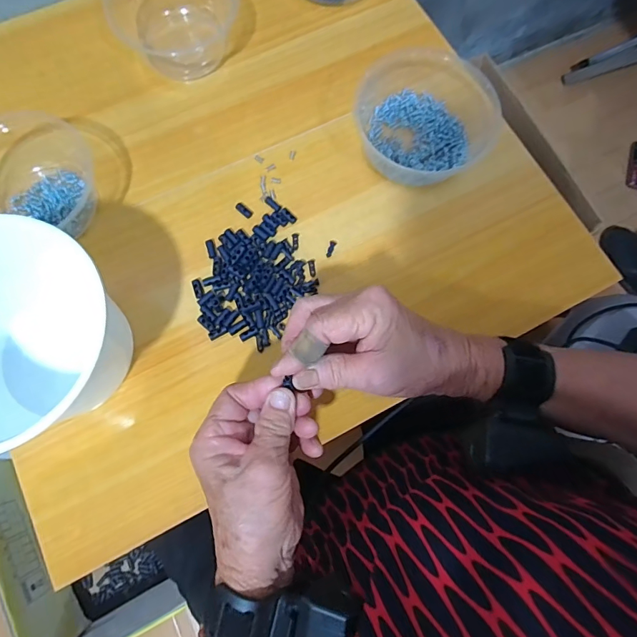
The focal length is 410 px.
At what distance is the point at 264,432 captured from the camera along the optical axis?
11.12 inches

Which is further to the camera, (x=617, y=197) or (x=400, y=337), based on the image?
(x=617, y=197)

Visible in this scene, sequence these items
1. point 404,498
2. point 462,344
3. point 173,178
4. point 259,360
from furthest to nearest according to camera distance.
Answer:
1. point 173,178
2. point 259,360
3. point 404,498
4. point 462,344

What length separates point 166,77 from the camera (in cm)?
46.9

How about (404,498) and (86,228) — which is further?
(86,228)

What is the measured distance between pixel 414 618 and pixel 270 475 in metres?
0.112

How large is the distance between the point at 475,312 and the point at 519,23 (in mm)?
990

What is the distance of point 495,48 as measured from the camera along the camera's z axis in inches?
41.56

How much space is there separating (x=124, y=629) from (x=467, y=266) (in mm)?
876

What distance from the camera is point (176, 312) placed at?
0.398 metres

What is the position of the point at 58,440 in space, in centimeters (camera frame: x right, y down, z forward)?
(-23.4, 11.0, 36.9)

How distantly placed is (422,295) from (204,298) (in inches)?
8.45

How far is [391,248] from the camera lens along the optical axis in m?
0.423

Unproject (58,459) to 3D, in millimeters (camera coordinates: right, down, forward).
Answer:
(-230, 124, 363)

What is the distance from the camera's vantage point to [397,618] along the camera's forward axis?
242 millimetres

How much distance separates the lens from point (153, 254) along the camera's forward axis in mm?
413

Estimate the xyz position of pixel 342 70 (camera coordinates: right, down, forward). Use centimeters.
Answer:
(2.8, -29.4, 48.2)

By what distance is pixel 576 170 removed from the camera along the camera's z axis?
1101 millimetres

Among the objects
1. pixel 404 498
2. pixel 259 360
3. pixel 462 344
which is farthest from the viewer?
pixel 259 360

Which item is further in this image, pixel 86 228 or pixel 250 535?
pixel 86 228

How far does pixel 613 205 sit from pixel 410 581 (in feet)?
3.732

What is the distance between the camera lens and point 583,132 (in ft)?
3.629

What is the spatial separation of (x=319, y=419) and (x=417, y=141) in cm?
31.4
